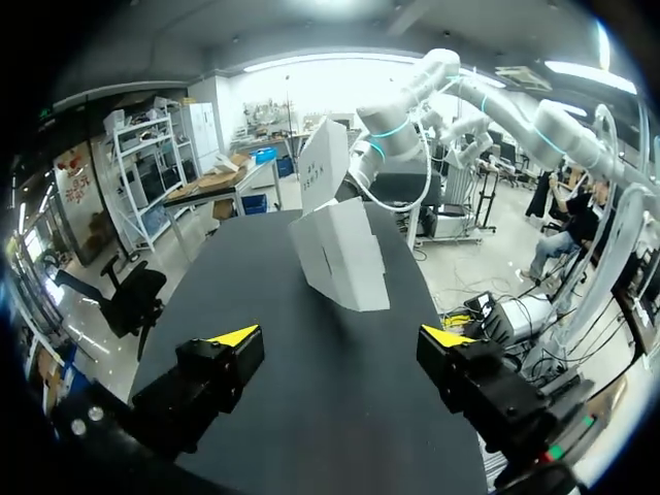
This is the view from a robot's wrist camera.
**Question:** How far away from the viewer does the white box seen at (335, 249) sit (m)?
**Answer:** 0.25 metres.

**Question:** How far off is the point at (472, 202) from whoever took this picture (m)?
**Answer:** Somewhere near 2.03 metres.

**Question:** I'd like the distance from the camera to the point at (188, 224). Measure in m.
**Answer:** 2.53 metres from the camera.

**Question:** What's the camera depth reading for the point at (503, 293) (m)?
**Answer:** Depth: 1.33 metres.

